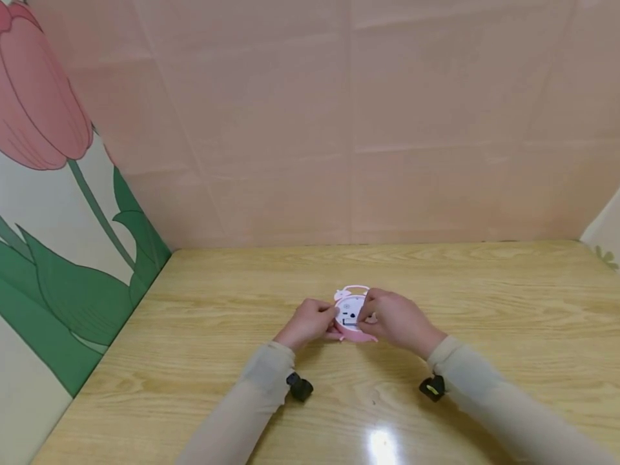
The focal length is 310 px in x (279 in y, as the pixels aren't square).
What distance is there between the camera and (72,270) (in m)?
0.500

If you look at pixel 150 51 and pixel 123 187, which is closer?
pixel 150 51

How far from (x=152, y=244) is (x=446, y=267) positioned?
0.699 metres

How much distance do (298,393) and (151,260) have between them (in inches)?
20.01

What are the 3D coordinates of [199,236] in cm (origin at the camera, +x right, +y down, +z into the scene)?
(-29.4, 1.1, 79.7)

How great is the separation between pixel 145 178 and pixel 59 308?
1.094ft

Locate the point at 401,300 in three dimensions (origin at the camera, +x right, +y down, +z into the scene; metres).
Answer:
(0.136, 0.114, 0.471)

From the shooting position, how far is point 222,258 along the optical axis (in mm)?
791

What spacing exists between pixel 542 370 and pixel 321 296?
1.223 ft

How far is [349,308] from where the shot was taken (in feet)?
1.909

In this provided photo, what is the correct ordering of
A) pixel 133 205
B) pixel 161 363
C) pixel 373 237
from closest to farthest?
pixel 161 363 < pixel 133 205 < pixel 373 237

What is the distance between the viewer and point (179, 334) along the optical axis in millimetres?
591

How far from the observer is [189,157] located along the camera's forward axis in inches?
24.64

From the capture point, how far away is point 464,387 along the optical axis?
1.263 ft

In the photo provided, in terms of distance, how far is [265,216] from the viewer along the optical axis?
749 millimetres

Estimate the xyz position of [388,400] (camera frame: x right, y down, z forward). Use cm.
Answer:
(11.6, 28.1, 46.9)

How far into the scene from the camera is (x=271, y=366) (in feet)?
1.379

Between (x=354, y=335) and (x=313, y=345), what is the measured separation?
0.244 ft

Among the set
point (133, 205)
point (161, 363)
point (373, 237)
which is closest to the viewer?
point (161, 363)

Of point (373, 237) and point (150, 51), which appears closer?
point (150, 51)

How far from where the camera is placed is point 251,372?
414 mm

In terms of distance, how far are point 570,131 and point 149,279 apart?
931 millimetres

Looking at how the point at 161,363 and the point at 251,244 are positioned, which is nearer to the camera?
the point at 161,363
